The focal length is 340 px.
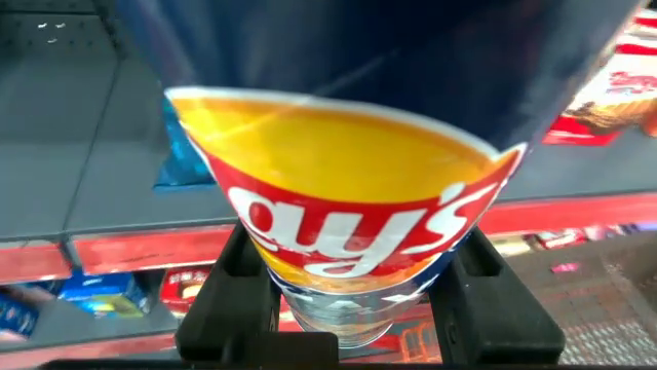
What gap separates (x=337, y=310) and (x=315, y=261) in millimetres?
28

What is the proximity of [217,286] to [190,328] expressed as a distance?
0.037 feet

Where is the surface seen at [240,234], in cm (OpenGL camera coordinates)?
(-2.4, -1.4, -9.6)

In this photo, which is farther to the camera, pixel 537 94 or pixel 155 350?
pixel 155 350

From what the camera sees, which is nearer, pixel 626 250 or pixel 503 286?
pixel 503 286

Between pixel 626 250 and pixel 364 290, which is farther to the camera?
pixel 626 250

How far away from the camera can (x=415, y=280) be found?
0.076 metres

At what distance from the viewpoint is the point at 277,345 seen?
0.068 m

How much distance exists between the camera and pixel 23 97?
407mm

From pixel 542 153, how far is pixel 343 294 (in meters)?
0.449

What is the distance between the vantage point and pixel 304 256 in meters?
0.064

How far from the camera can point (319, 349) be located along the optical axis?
0.067m

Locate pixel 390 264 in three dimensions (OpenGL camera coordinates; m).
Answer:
(0.013, -0.015, -0.066)

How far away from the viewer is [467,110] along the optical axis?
1.53 inches

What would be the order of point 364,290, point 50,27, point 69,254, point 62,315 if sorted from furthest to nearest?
point 62,315, point 50,27, point 69,254, point 364,290

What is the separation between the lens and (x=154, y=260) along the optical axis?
0.329 m

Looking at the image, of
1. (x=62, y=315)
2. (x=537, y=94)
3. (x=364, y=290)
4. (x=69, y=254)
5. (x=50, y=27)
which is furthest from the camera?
(x=62, y=315)

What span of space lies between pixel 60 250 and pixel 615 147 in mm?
665

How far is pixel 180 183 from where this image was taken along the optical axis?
0.337m

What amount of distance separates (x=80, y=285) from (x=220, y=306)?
0.614m

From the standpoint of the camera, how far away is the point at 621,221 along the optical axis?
443mm

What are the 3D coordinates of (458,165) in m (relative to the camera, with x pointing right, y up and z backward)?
(0.018, 0.003, -0.046)

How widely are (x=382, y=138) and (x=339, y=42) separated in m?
0.013
